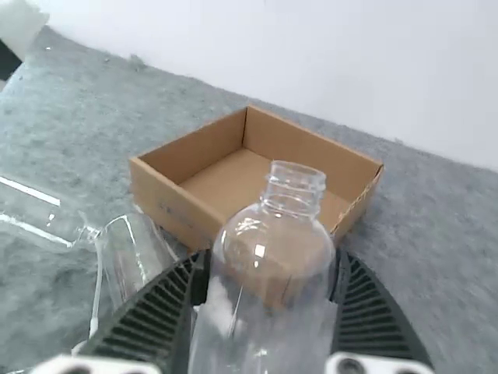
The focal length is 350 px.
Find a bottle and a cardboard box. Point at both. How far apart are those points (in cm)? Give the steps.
Bottle: at (261, 315), depth ≈ 12.3 cm
Cardboard box: at (191, 183), depth ≈ 34.4 cm
Difference in the image plane ≈ 8.2 cm
Depth difference = 34.4 - 12.3 = 22.1 cm
Distance = √(difference in the image plane² + depth difference²) = √(8.2² + 22.1²) = 23.6 cm
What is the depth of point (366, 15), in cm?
40.0
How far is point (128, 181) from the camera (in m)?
0.341
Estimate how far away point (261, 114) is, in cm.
36.6
